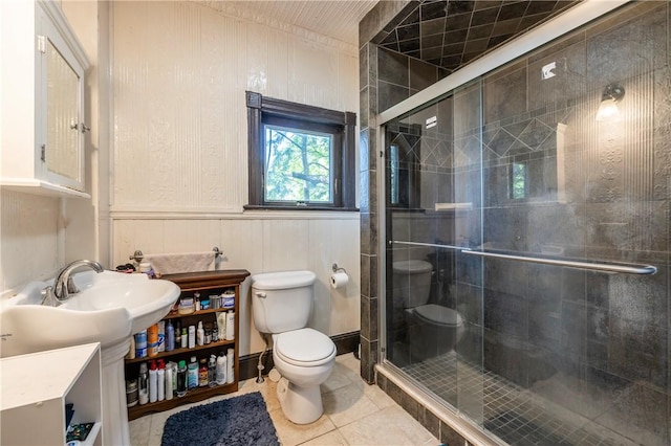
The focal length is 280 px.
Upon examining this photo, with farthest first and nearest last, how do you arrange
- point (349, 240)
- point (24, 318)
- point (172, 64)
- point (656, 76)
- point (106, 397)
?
point (349, 240), point (172, 64), point (656, 76), point (106, 397), point (24, 318)

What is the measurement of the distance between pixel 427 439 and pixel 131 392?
1.58 m

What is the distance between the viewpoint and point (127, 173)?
1614 mm

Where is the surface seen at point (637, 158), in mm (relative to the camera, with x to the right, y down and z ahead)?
(1471, -314, 1350)

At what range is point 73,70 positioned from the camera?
48.1 inches

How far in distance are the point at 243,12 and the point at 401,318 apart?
2.38 metres

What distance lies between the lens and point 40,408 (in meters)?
0.54

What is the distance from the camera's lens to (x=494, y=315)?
6.26ft

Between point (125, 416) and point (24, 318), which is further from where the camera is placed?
point (125, 416)

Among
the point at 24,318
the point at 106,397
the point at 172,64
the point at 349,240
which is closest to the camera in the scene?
the point at 24,318

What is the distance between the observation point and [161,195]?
5.55 feet

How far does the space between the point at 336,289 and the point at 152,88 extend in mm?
1815

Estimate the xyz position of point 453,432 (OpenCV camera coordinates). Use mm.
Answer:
(565, 1008, 1330)

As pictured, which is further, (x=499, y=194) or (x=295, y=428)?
(x=499, y=194)

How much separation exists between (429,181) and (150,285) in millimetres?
1821

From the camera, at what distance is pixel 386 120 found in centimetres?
182

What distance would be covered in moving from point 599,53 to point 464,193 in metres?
0.96

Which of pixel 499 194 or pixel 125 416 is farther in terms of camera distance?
pixel 499 194

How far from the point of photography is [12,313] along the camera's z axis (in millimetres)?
770

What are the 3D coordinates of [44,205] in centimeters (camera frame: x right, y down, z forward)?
(-123, -7, 117)

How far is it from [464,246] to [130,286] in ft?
6.24

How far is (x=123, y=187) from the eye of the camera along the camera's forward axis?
161cm

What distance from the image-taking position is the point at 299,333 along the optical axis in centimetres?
171
